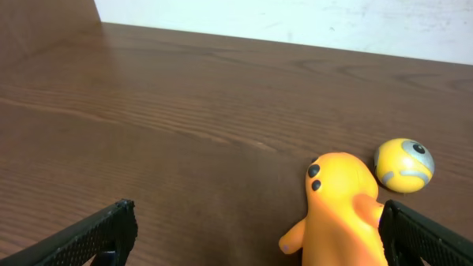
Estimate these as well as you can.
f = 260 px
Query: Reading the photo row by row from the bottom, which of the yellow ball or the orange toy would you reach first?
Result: the orange toy
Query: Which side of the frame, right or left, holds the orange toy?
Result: right
